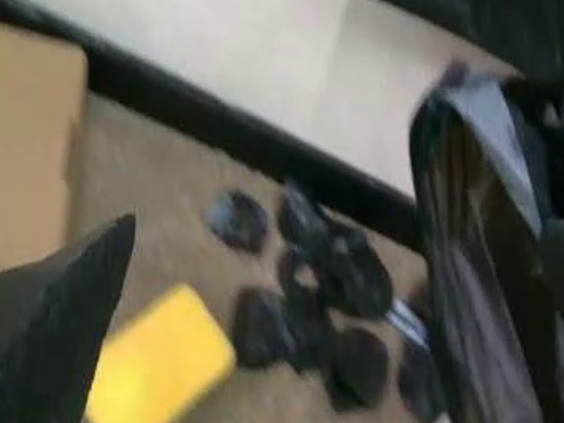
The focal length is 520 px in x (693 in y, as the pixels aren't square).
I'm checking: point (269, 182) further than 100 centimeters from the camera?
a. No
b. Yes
a. No
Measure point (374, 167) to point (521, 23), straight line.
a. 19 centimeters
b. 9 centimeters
a. 19 centimeters
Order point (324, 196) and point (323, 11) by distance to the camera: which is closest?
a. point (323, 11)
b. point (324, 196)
a. point (323, 11)
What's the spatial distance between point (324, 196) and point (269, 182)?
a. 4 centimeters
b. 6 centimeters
b. 6 centimeters
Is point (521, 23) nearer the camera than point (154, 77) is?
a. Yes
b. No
a. Yes
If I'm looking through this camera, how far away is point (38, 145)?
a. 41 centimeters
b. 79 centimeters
a. 41 centimeters
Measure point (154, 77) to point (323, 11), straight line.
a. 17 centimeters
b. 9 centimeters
a. 17 centimeters
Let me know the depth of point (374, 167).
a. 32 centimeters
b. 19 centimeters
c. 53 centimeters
c. 53 centimeters
